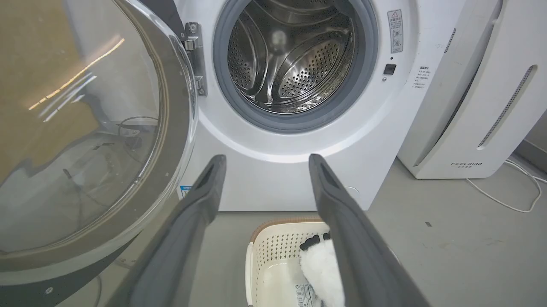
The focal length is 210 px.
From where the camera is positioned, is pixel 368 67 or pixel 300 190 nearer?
pixel 368 67

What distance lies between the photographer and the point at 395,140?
0.530 metres

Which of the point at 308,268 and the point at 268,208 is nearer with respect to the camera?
the point at 308,268

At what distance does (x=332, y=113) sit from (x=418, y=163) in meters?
0.620

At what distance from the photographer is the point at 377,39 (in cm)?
40.9

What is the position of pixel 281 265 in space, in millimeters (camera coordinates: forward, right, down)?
(548, 30, 313)

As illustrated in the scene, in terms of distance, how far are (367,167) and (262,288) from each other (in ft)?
1.362

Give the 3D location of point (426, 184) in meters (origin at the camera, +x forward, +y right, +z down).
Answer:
(0.854, 0.661, 0.155)

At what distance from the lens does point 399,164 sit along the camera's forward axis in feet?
3.142

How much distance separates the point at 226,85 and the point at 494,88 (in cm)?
81.6

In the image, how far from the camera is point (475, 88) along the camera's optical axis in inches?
24.11

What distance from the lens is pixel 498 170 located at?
933 millimetres

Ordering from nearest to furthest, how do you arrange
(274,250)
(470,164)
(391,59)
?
(391,59)
(274,250)
(470,164)

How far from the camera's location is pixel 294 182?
59.8 centimetres

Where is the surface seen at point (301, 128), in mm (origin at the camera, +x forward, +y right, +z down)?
(519, 78, -48)

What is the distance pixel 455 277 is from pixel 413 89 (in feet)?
1.761

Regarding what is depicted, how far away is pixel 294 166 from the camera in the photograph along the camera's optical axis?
564 mm

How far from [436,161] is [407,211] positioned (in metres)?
0.249

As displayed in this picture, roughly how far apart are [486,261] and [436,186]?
13.04 inches

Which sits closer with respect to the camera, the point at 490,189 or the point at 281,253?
the point at 281,253

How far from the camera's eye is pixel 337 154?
1.795 ft

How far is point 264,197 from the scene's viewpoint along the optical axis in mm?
628

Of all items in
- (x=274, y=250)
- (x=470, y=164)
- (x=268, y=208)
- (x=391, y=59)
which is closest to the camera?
(x=391, y=59)
